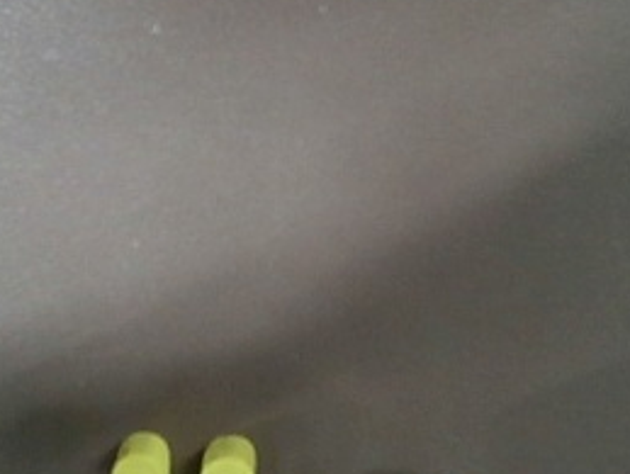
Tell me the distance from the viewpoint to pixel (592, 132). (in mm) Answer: About 147 millimeters.
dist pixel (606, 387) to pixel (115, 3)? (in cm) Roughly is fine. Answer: About 10 centimeters.
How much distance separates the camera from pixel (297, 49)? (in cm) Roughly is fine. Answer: About 14 centimeters.
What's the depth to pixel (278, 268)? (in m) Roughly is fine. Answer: About 0.15 meters.
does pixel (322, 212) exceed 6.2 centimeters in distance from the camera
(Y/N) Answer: Y.
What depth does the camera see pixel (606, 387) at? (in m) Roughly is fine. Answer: About 0.16 meters.
